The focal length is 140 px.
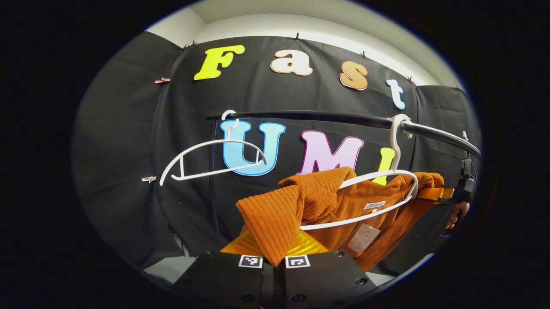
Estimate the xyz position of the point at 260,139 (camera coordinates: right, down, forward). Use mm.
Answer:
(-68, -94, 663)

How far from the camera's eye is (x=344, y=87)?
635 millimetres

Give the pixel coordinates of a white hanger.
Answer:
(365, 214)

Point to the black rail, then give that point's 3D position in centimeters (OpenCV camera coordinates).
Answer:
(326, 116), at (8.4, -7.3, 20.1)

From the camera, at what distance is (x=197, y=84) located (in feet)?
2.034

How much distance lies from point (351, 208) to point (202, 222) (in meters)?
0.955

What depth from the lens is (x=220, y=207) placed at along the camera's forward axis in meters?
0.711

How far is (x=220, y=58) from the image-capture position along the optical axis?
1.974 ft

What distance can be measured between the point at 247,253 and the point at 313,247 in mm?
49

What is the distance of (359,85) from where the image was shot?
622 millimetres

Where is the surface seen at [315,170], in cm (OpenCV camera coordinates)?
(20.7, 8.1, 67.3)

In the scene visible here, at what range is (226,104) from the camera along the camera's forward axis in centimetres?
65.3

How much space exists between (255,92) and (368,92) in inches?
27.23

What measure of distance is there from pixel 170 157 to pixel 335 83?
1104 millimetres

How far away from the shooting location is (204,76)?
0.615 m

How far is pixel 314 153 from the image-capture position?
65.5cm
